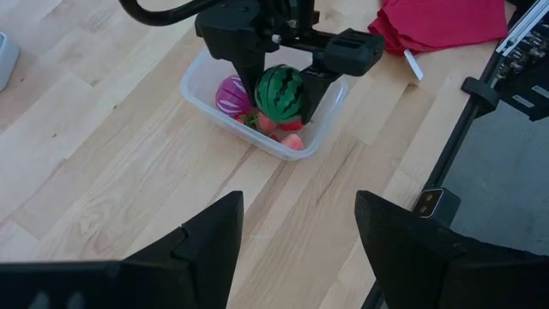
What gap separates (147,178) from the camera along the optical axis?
0.364 meters

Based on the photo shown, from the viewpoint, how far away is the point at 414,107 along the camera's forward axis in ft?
1.369

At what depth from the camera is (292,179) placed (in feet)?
1.234

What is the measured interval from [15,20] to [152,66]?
21.6cm

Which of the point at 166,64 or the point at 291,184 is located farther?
the point at 166,64

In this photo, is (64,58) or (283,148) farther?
(64,58)

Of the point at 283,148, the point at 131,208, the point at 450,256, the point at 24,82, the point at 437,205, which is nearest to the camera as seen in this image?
the point at 450,256

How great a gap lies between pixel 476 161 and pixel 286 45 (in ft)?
4.166

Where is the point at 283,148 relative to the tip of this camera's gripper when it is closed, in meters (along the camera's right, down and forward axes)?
(-0.003, -0.028, 0.188)

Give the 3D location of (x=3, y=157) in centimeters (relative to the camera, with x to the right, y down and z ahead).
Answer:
(-35.5, 0.0, 35.8)

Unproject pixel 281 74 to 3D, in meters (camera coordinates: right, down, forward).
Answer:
(0.005, -0.084, 0.281)

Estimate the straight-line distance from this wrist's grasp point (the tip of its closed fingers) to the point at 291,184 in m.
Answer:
0.266

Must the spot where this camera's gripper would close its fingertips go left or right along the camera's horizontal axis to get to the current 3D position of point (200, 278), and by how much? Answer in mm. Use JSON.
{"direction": "left", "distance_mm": 27}

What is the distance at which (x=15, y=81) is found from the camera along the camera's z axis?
1.264 ft

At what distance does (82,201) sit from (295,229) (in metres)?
0.274

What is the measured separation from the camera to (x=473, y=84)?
425mm

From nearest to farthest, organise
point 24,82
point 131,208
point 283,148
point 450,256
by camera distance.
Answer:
1. point 450,256
2. point 283,148
3. point 131,208
4. point 24,82

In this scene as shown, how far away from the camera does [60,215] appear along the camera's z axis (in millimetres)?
345

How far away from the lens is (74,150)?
0.367m

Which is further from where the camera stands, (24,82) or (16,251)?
(24,82)

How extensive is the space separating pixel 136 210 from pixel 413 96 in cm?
42.6

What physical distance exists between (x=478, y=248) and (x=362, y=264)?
0.321 m

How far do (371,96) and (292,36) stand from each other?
21.5 cm

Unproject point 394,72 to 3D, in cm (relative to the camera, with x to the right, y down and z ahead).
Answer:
(18.3, -13.2, 43.1)

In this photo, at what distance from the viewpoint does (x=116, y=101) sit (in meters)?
0.389

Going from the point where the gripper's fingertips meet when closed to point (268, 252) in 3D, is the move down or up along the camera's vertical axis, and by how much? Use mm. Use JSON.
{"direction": "down", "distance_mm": 101}

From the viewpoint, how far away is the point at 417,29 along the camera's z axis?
0.424 meters
